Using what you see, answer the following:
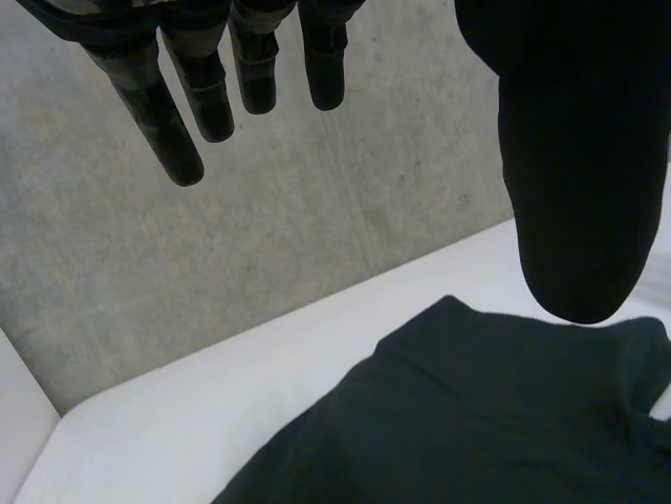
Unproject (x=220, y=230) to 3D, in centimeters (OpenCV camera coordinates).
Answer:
(-18.4, -4.0, 65.4)

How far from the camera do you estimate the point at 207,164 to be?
0.625m

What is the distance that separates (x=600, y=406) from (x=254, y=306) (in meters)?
0.506

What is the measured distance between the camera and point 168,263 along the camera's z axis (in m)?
0.643

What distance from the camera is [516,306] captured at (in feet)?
1.862

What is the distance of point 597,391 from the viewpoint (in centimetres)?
37.2

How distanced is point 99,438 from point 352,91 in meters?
0.630

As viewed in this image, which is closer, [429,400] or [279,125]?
[429,400]

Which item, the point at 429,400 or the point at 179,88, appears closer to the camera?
the point at 429,400

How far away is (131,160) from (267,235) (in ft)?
0.751

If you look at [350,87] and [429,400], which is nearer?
[429,400]

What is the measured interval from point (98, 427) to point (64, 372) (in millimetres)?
123

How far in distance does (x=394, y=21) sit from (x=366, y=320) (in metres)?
0.477

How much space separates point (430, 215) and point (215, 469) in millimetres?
530

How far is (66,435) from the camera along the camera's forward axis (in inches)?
22.85

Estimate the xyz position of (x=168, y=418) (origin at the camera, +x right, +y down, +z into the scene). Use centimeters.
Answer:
(-23.2, 22.4, 56.3)

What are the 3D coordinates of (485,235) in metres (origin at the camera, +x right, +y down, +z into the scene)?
(0.279, -0.037, 0.769)

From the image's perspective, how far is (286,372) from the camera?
587 millimetres

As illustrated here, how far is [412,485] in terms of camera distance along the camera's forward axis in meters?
0.337

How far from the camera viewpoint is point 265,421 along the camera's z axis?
0.520m

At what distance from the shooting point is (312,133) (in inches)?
25.98
